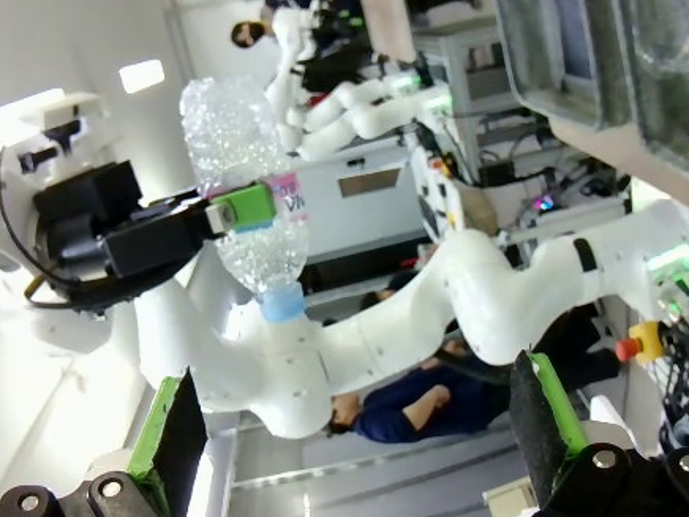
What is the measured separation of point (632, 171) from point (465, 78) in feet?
4.812

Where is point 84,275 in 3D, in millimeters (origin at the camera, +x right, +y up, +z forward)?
(-186, -14, 386)

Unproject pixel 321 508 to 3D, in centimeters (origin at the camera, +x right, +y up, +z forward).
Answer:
(-15.5, -173.4, 376.0)

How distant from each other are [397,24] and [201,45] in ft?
13.716

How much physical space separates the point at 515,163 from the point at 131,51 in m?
3.204

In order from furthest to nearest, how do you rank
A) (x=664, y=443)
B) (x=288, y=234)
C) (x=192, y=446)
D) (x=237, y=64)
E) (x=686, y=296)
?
1. (x=237, y=64)
2. (x=664, y=443)
3. (x=686, y=296)
4. (x=288, y=234)
5. (x=192, y=446)

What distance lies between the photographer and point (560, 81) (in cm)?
80.7

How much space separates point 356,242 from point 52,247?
492.9 centimetres

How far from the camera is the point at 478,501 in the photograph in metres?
3.595

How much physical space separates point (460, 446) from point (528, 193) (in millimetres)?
2293

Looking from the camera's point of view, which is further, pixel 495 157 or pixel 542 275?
pixel 495 157

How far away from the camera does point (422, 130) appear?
2.628 m

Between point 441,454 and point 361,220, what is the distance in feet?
7.214

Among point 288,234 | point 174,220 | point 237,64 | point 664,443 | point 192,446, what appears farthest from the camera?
point 237,64

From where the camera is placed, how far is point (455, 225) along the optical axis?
245.4 centimetres

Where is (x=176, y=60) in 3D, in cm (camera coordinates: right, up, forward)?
(-164.7, 191.8, 525.7)

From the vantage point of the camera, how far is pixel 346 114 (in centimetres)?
230.0

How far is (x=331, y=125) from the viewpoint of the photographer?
2321 mm

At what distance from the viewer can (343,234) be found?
5275mm

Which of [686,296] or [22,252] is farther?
[686,296]

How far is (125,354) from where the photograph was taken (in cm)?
288.8

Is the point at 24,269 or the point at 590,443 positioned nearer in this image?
the point at 590,443

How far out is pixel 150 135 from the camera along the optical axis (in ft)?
13.608
